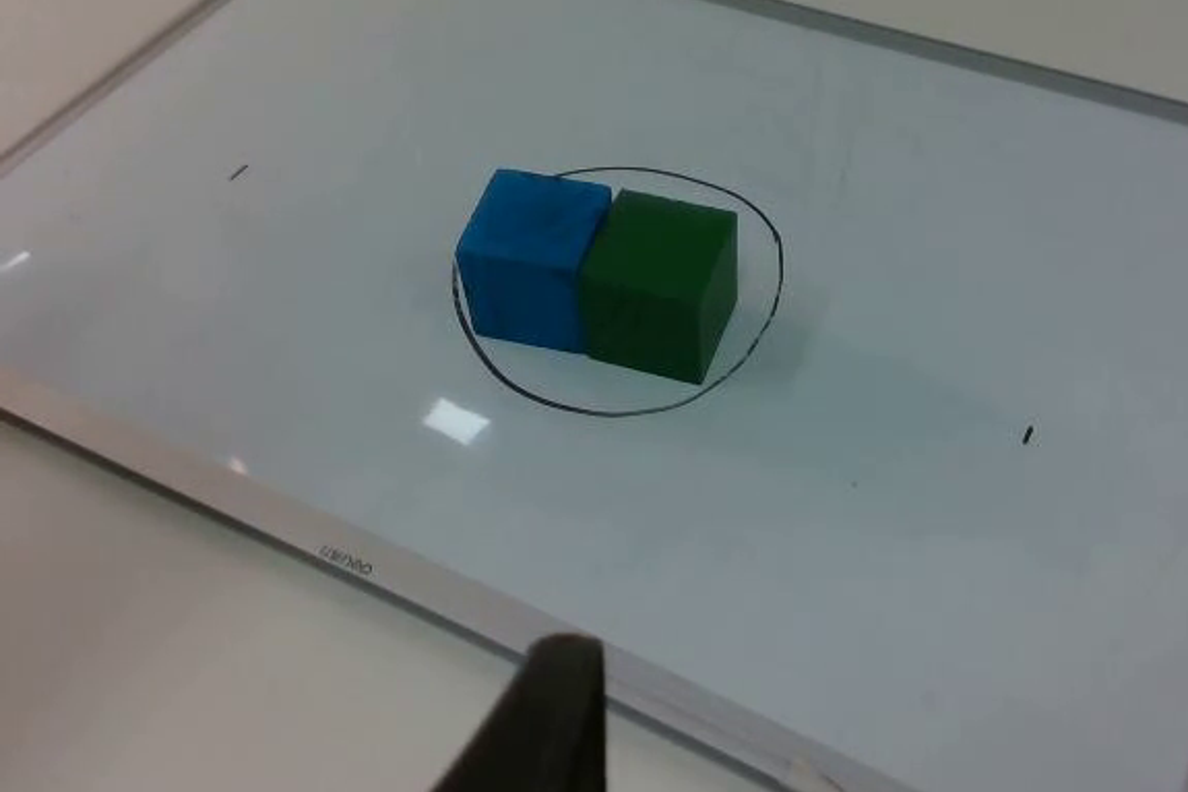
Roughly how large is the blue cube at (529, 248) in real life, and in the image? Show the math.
Actual size ≈ 6.6 cm
Endpoints: (513, 339), (543, 176)
Size in pixels = sqrt((543 - 513)^2 + (339 - 176)^2) = 166 px
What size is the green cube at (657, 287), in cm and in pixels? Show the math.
Actual size ≈ 6.8 cm
Endpoints: (638, 369), (678, 200)
Size in pixels = sqrt((678 - 638)^2 + (369 - 200)^2) = 174 px
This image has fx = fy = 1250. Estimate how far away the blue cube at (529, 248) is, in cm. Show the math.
Depth = focal length * actual size / size in pixels = 1250 * 6.6 / 166 = 49.7 cm
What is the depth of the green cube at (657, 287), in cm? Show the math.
Depth = focal length * actual size / size in pixels = 1250 * 6.8 / 174 = 48.9 cm
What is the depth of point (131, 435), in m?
0.496
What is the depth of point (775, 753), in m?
0.398
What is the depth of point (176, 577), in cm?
45.3
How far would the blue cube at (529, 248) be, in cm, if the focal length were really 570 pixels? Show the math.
Depth = focal length * actual size / size in pixels = 570 * 6.6 / 166 = 22.7 cm
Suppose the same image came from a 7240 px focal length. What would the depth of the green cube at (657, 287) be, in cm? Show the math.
Depth = focal length * actual size / size in pixels = 7240 * 6.8 / 174 = 282.9 cm
